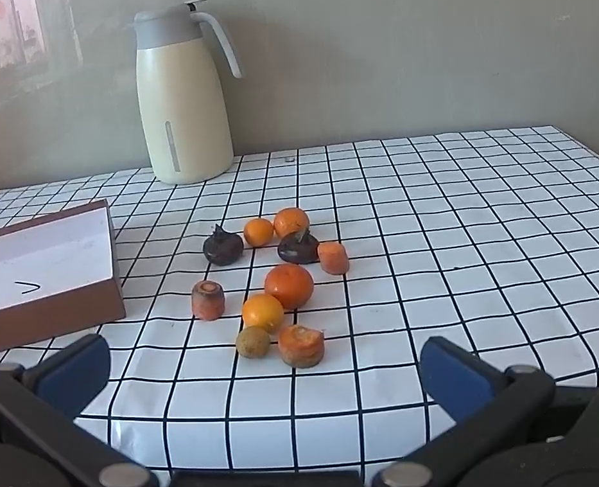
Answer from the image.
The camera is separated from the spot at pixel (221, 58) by 729mm.
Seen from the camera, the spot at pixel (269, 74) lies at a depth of 756mm.
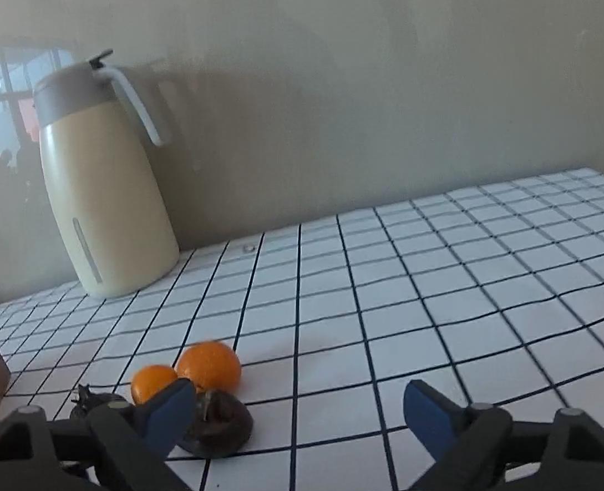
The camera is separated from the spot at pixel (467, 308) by 269mm.
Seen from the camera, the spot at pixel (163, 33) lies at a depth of 458mm.
